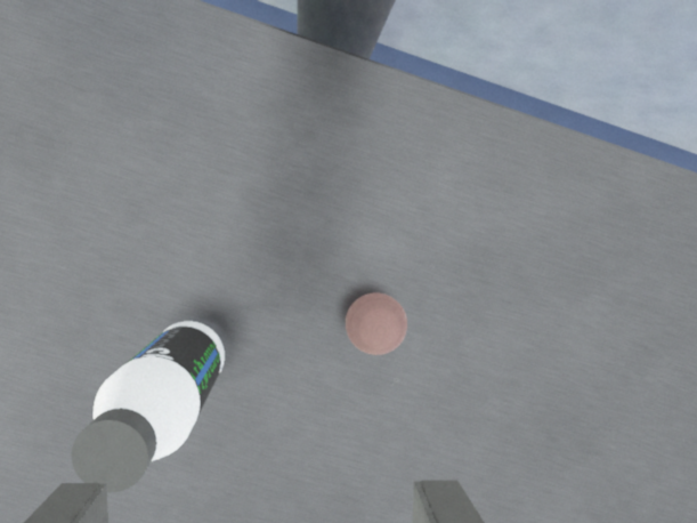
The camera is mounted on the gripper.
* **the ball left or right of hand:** Right
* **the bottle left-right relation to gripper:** Left
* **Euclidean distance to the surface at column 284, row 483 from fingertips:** 10 inches
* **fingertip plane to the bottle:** 4 inches
